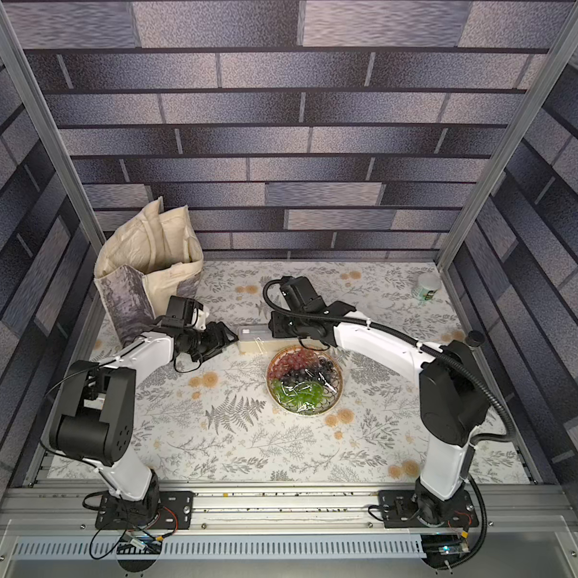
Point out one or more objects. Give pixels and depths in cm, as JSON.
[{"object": "red grape bunch", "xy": [289, 361], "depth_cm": 93.1}, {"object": "white green small can", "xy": [429, 282], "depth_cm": 108.6}]
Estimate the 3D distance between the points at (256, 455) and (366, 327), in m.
0.441
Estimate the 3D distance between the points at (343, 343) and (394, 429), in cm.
38.4
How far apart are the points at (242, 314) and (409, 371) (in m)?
0.630
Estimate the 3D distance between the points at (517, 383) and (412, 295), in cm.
36.5
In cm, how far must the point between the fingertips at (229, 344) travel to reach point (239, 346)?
6.2
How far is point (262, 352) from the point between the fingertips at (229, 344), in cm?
9.4
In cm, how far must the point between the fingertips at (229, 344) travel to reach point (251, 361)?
9.6
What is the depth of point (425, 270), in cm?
121.3
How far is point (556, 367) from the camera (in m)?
0.790
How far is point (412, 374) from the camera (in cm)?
52.8
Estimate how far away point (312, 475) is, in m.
0.804
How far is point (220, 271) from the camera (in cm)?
121.2
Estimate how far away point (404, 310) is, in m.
1.104
